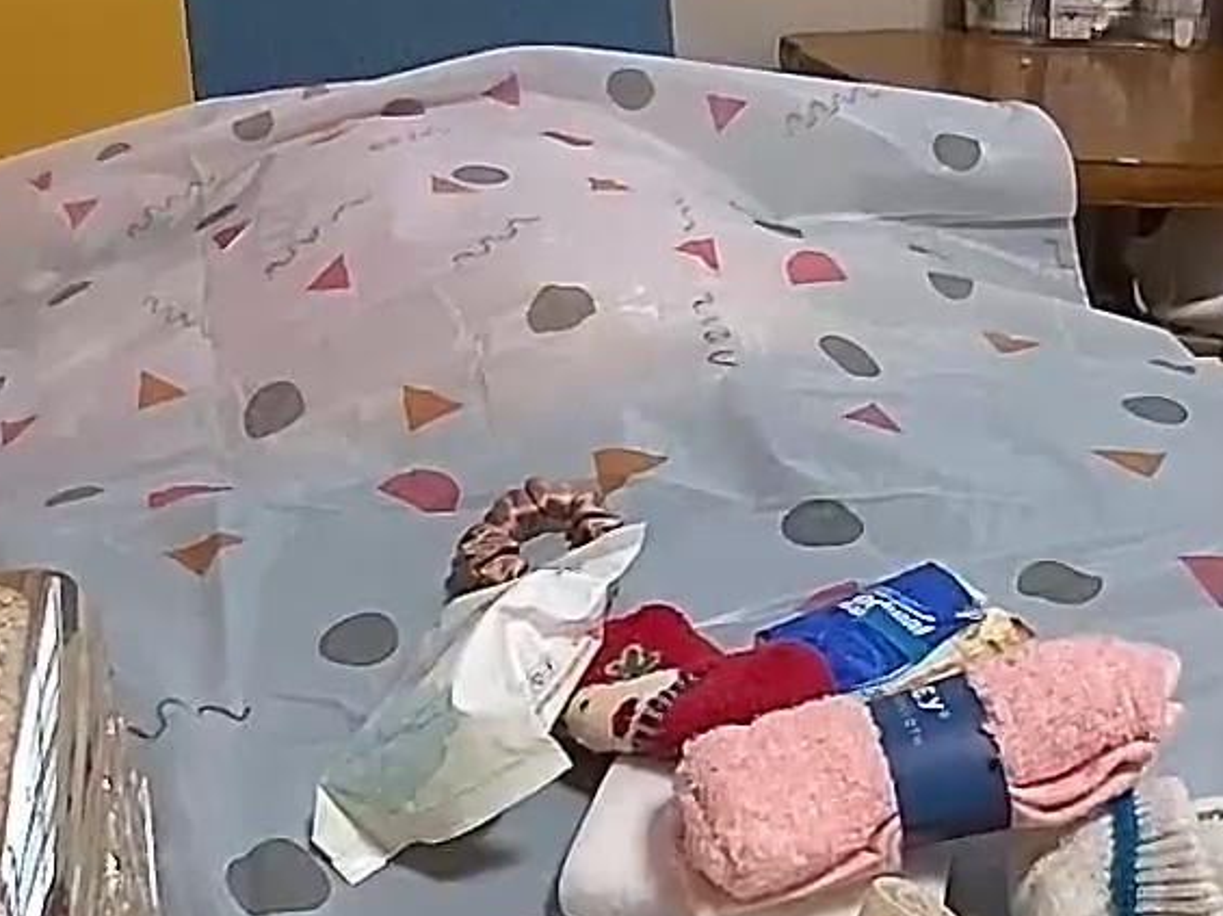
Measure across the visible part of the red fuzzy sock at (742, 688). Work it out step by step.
Actual size ≈ 4.8 cm
Edge pixels: (655, 725), (821, 656)
Size in pixels = √((821 - 655)² + (725 - 656)²) = 180 px
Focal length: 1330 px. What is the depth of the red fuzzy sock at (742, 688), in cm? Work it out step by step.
Distance from the camera = focal length × actual size / size in pixels = 1330 × 4.8 / 180 = 35.5 cm
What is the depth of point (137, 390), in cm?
62.1
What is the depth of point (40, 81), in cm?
86.3
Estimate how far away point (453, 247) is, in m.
0.61
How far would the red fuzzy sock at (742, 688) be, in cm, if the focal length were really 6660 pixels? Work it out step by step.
Distance from the camera = focal length × actual size / size in pixels = 6660 × 4.8 / 180 = 177.6 cm
